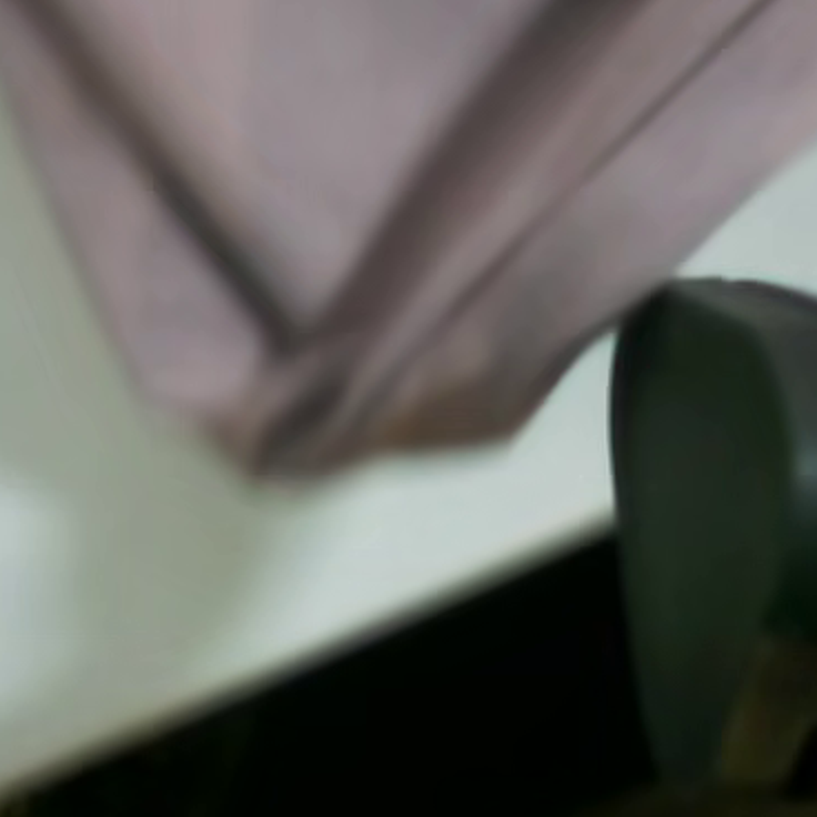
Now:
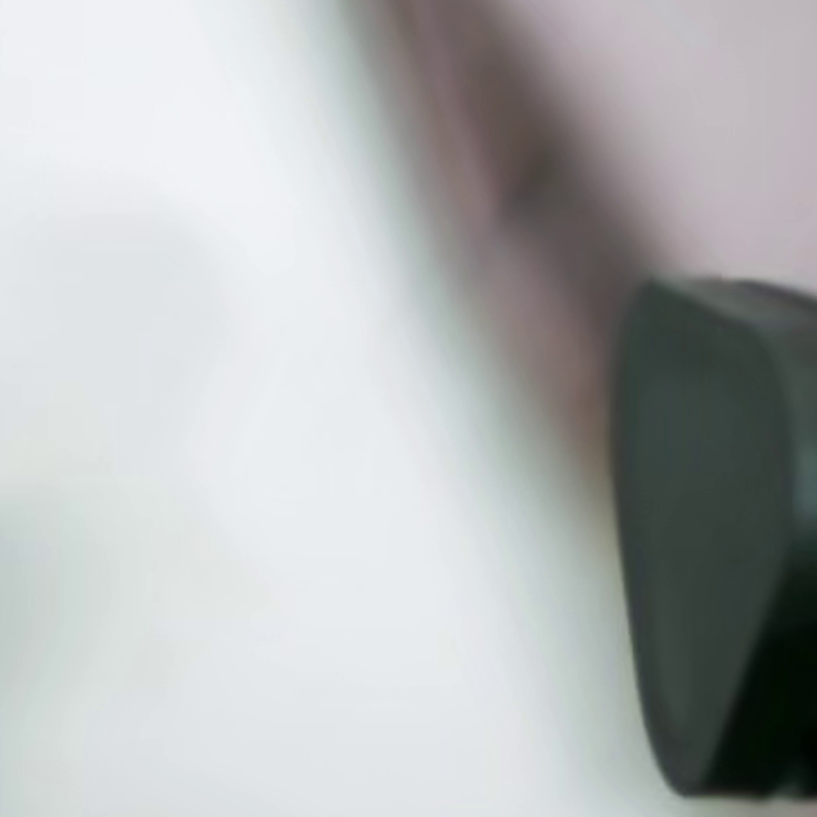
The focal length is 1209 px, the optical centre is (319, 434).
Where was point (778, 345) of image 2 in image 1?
on the gripper
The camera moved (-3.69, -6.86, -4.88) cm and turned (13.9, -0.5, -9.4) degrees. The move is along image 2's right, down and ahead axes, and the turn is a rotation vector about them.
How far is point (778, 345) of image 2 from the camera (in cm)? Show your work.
Match in image 1: it moves with the camera, so can't triangulate
Estimated depth: about 8.0 cm
